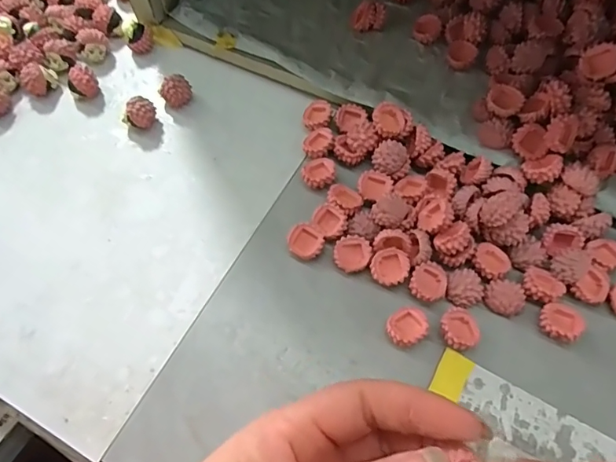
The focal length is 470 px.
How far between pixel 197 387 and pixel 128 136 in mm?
168

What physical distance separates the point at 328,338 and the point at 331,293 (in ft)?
0.080

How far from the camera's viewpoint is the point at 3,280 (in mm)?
262

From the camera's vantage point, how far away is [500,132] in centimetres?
27.1

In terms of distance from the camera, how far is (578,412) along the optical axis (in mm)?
224

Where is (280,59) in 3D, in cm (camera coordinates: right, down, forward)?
(-1.8, -11.3, 31.0)

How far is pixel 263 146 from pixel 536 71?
0.172m

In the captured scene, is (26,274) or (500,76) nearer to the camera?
(26,274)

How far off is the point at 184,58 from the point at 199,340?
200 millimetres

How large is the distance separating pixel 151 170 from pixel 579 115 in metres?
0.251

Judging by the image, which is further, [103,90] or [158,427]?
[103,90]

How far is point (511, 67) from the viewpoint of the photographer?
293mm

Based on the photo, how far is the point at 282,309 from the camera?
25.1 centimetres

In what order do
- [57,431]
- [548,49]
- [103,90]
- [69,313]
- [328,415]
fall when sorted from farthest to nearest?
[103,90] → [548,49] → [69,313] → [57,431] → [328,415]

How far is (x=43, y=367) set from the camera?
0.240 metres

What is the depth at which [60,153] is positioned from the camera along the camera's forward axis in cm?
30.0

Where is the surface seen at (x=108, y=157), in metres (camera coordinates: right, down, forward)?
(-0.125, -0.046, 0.296)

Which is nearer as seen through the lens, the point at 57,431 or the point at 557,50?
the point at 57,431

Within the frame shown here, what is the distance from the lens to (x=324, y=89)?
30.6cm

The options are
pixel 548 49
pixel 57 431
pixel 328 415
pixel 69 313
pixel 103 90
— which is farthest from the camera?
pixel 103 90

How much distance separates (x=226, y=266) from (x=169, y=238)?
0.038 meters

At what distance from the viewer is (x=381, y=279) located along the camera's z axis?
24.9 centimetres

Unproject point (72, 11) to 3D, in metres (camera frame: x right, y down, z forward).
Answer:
(-0.171, -0.160, 0.344)
